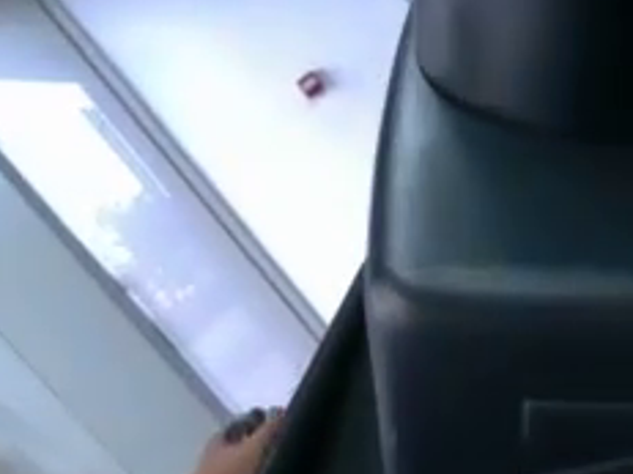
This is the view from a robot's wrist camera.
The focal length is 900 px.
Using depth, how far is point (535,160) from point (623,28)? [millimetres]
11 millimetres
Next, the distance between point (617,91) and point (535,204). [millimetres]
10 millimetres
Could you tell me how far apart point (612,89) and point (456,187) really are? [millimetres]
13 millimetres
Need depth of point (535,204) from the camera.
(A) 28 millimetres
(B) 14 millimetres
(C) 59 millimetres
(C)
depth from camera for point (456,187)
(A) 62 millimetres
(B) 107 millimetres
(A)
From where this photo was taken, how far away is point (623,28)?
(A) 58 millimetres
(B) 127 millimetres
(A)
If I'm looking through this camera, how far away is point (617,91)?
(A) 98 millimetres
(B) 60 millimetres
(B)
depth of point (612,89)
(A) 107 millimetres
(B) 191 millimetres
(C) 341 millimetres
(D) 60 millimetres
(D)
